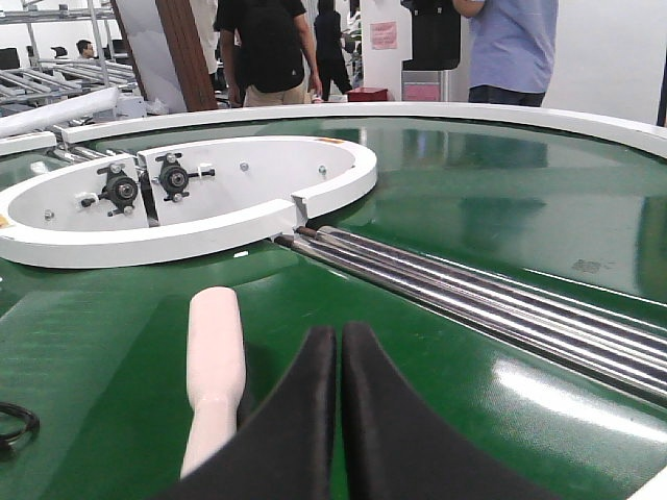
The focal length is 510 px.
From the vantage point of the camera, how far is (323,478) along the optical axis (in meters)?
0.065

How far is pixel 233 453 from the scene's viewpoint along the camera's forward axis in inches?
2.73

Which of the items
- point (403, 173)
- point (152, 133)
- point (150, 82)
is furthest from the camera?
point (150, 82)

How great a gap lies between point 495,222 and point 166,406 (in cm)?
47.5

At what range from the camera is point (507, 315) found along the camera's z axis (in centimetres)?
46.4

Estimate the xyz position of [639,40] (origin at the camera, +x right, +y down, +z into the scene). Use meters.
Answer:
(1.759, -1.109, 2.979)

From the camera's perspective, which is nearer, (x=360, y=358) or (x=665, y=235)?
(x=360, y=358)

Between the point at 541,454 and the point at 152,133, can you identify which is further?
the point at 152,133

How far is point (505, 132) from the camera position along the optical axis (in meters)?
1.211

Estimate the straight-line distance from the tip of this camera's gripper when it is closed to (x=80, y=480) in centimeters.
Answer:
28.8

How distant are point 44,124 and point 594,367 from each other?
1931mm

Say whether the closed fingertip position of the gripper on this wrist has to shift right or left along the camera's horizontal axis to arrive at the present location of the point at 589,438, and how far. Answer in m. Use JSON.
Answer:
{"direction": "right", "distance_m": 0.159}

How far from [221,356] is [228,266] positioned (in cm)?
28.0

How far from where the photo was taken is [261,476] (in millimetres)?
62

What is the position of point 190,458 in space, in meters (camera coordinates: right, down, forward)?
(-0.067, 0.106, 0.245)

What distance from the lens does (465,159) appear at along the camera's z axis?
1.006 m

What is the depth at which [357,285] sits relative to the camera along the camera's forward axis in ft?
1.775

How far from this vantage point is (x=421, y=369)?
15.72 inches

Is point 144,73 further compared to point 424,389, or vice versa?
point 144,73

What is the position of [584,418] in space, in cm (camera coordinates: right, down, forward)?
(16.4, 12.1, 33.9)

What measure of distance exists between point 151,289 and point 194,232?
88 millimetres

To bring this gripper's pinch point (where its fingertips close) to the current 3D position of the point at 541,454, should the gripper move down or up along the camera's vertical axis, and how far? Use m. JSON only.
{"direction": "down", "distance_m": 0.104}

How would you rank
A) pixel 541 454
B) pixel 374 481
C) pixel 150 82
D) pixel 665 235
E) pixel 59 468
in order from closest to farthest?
pixel 374 481 → pixel 541 454 → pixel 59 468 → pixel 665 235 → pixel 150 82

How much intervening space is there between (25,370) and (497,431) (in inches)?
15.05

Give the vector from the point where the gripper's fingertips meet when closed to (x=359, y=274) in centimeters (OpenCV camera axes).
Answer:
(2.9, 1.6, 44.8)

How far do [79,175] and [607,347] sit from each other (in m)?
0.925

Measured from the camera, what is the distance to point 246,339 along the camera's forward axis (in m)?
0.463
